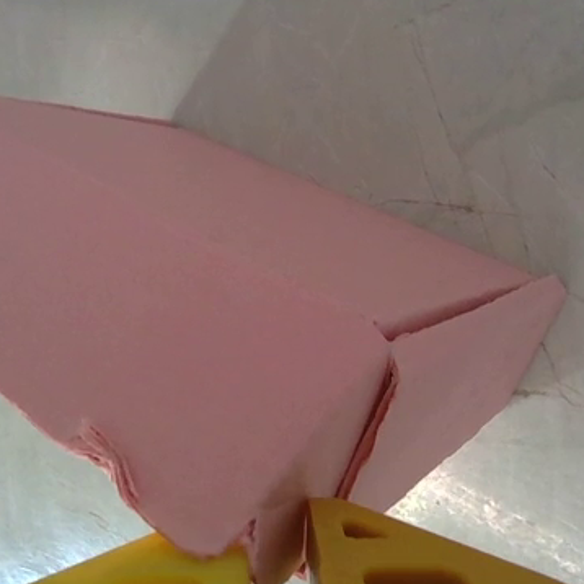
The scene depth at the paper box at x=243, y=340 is 9 cm.
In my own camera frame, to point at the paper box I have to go up.
